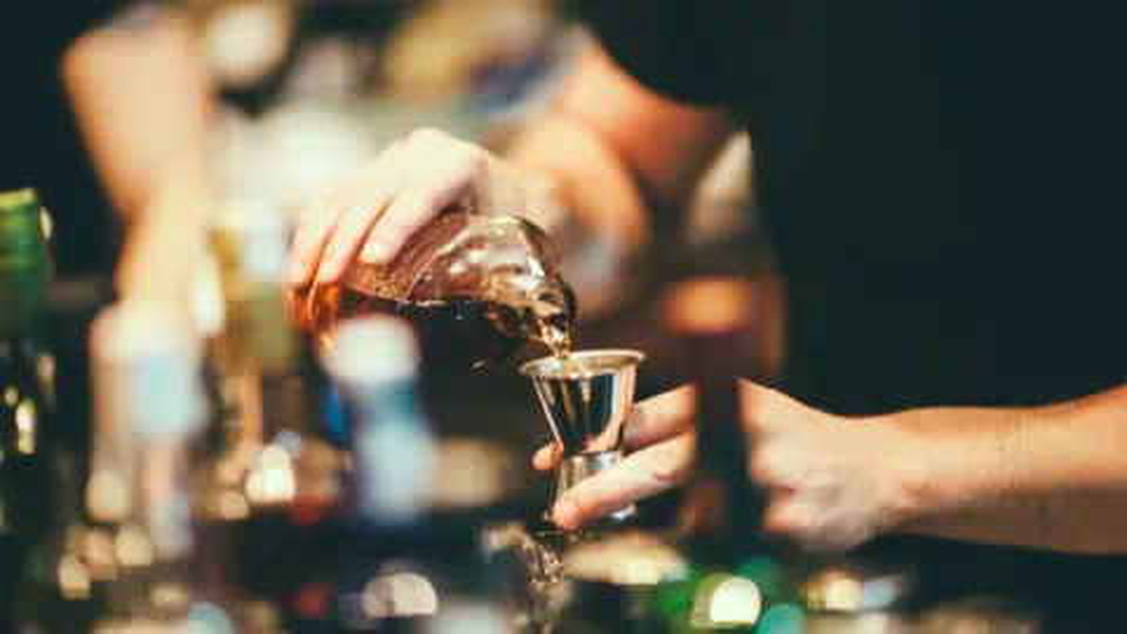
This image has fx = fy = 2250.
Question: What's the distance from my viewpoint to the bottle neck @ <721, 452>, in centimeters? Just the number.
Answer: 84.1

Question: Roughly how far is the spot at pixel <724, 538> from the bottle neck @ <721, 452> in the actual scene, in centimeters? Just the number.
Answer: 3.3

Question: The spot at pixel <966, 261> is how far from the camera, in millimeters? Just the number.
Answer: 1117

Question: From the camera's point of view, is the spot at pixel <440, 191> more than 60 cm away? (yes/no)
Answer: yes

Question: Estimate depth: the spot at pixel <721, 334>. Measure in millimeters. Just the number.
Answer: 825

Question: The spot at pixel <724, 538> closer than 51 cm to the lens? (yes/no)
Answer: no

